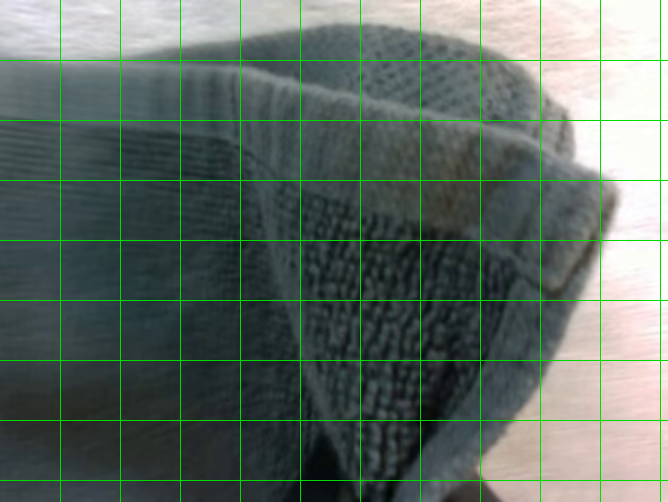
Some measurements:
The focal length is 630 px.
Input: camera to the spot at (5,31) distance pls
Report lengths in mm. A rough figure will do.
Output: Close to 162 millimeters.
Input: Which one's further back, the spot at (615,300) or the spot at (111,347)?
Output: Looks like the spot at (615,300).
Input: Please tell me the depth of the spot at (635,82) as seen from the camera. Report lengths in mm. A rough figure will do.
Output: It's 216 millimeters away.
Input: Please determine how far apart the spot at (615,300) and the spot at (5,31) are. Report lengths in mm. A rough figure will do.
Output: I'd say 202 millimeters.
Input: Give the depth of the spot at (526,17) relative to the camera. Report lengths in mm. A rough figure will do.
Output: Roughly 203 millimeters.
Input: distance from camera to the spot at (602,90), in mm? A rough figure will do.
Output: Somewhere near 213 millimeters.
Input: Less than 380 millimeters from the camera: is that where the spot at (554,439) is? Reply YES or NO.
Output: YES.
